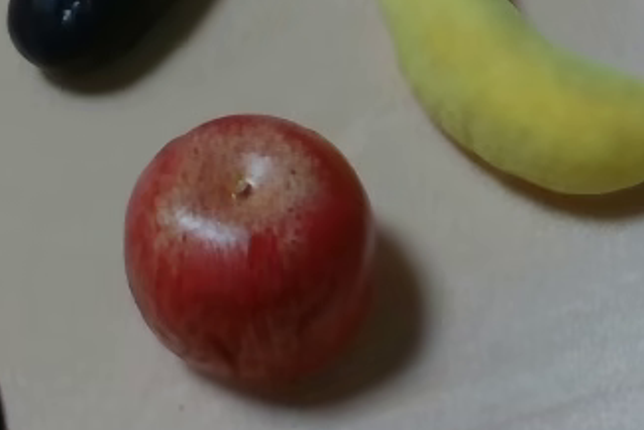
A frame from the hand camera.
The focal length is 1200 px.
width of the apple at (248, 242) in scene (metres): 0.07
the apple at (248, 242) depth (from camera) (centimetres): 33
